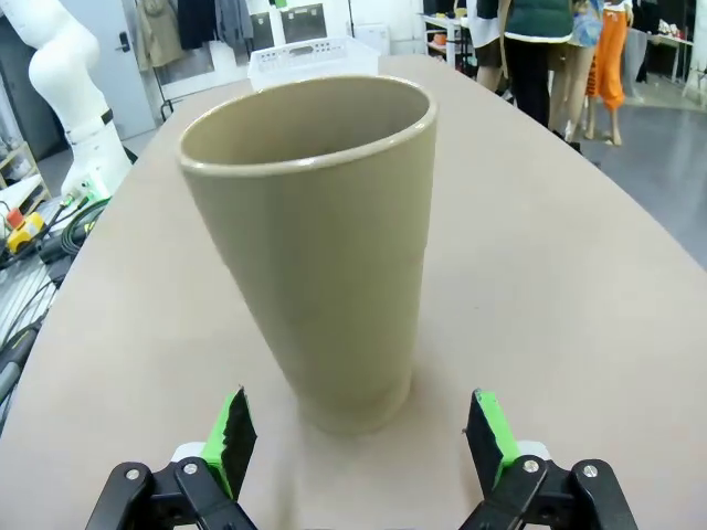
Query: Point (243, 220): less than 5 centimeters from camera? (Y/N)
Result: N
